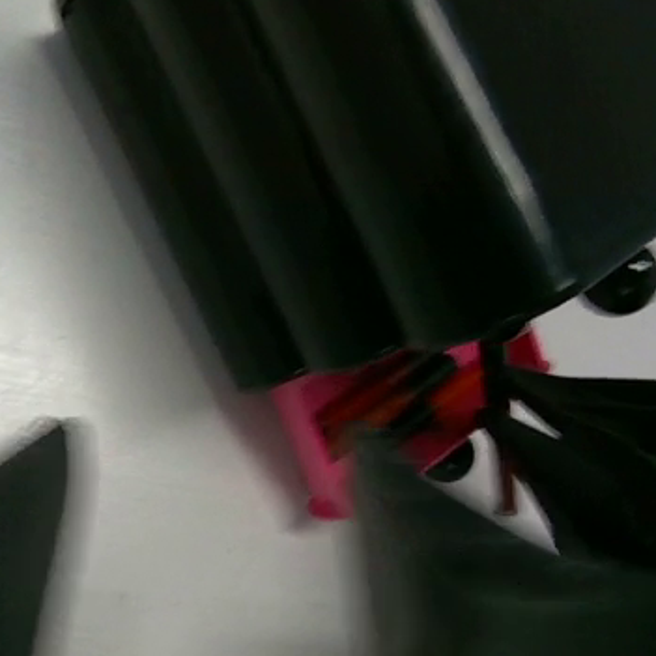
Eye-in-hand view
Would the gripper have to move left or right to meet the glossy round black knob at pixel 628,288?
right
Distance from the jaw tips to the glossy round black knob at pixel 628,288 along the approach axis in inches?
4.2
